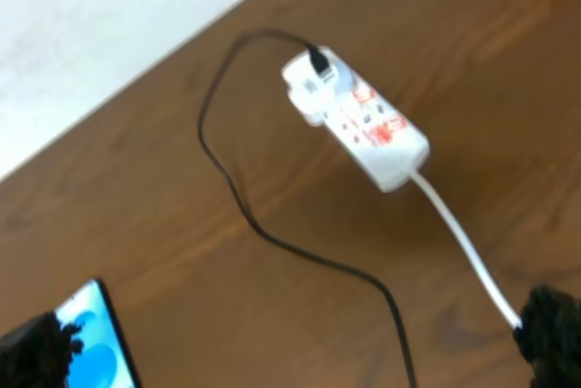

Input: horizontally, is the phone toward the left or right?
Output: Left
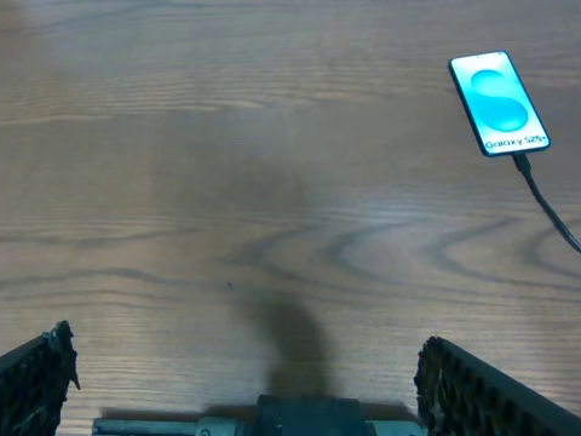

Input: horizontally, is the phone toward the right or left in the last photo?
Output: Right
